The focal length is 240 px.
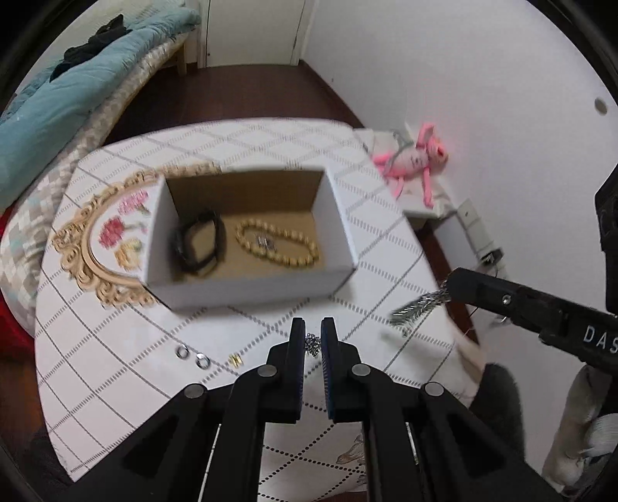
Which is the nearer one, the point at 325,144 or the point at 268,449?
the point at 268,449

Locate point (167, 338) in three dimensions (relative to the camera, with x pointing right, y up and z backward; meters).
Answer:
(-0.143, -0.076, -0.196)

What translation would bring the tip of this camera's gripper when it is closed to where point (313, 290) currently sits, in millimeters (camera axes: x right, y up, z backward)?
(3, 7, -98)

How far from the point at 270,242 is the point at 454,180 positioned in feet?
2.46

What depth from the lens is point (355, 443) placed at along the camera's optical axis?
0.19 meters

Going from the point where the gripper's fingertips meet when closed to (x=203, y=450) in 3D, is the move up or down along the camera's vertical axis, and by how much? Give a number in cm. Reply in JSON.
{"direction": "down", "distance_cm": 2.3}

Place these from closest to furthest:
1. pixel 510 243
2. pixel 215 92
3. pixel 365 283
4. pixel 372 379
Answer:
pixel 372 379 → pixel 365 283 → pixel 510 243 → pixel 215 92

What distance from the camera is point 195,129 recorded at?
1.109ft

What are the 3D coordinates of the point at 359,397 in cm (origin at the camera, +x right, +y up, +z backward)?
(1.7, -4.6, -7.1)

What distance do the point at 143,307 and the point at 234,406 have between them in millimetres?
209

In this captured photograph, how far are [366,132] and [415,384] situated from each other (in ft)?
2.95

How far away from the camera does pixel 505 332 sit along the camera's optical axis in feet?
1.86

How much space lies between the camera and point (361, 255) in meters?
0.29

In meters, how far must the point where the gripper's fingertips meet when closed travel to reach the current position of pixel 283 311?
0.11

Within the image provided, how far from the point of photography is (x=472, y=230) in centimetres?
66.8

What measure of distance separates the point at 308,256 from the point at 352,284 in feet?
0.20

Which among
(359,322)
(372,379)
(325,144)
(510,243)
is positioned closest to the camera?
(372,379)

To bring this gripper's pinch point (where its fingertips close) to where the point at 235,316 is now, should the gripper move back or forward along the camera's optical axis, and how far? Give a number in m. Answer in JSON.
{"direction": "forward", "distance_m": 0.093}

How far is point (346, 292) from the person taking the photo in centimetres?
26.2

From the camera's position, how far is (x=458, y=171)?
2.184ft

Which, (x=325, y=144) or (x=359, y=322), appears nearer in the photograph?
(x=359, y=322)

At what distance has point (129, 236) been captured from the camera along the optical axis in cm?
23.1

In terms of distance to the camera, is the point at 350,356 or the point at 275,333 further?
the point at 275,333

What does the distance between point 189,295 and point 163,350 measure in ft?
0.24

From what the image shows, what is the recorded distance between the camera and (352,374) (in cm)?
7.8

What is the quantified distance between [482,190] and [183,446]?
854 mm

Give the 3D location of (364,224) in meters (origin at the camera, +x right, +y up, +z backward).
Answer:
(0.073, 0.051, -0.312)
